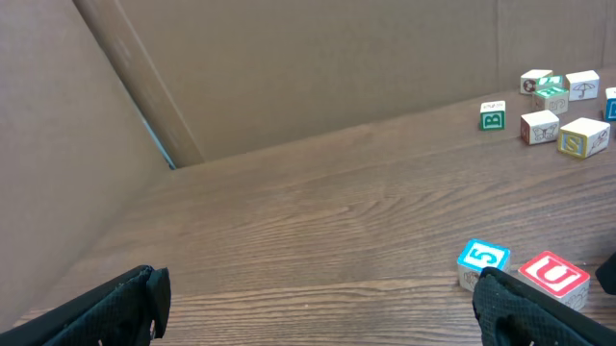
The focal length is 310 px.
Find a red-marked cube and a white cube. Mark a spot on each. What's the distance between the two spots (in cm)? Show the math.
Red-marked cube: pixel (551, 274), depth ~ 21.4 cm
White cube: pixel (582, 81), depth ~ 42.0 cm
Gap in the image plane ~ 28.3 cm
Depth gap = 42.0 - 21.4 = 20.6 cm
Distance = sqrt(gap in the image plane**2 + depth gap**2) = sqrt(28.3**2 + 20.6**2) = 35.0 cm
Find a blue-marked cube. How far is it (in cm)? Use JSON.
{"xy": [482, 255], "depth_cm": 24.5}
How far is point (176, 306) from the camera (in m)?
0.353
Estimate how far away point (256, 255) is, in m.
0.385
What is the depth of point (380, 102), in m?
0.603
